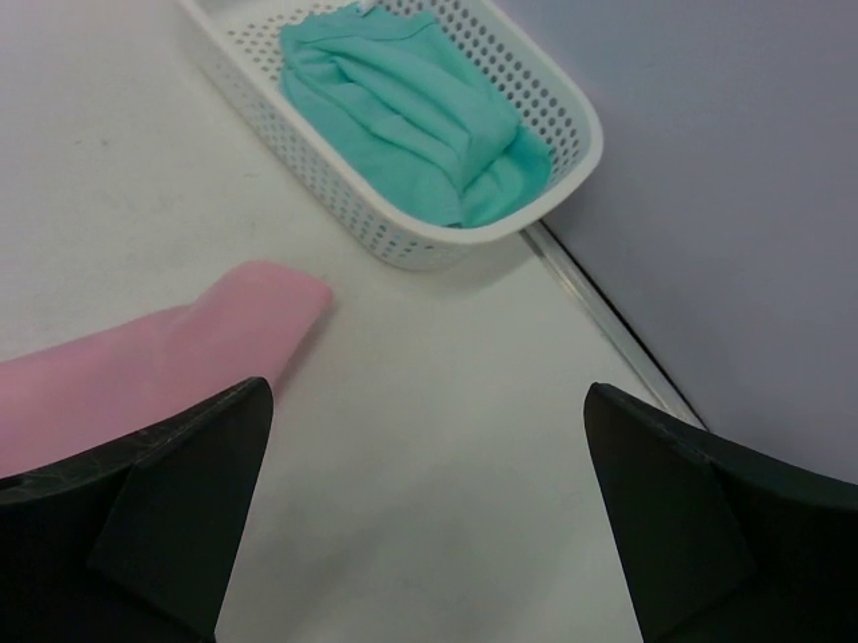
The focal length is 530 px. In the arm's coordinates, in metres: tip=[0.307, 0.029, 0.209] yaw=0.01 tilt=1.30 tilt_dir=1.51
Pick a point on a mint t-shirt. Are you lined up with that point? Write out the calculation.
Mint t-shirt: at (402, 121)
Where the gripper would land if it went straight down: (333, 480)
Offset right in the image ≈ 0.032 m
Offset up in the image ≈ 0.284 m
Image right, in the arm's axes = (cos(yaw), sin(yaw)) = (cos(0.01), sin(0.01)) = (1.000, 0.010)
Image up, in the arm's axes = (-sin(yaw), cos(yaw)) = (-0.010, 1.000)
Move = offset right * image right + offset up * image up = 0.032 * (1.000, 0.010) + 0.284 * (-0.010, 1.000) = (0.029, 0.284) m
Goal = tip + move = (0.307, 0.029) + (0.029, 0.284) = (0.336, 0.313) m
Distance to move = sqrt(0.029^2 + 0.284^2) = 0.285 m
Lined up (within 0.02 m)? 0.285 >= 0.02, so no
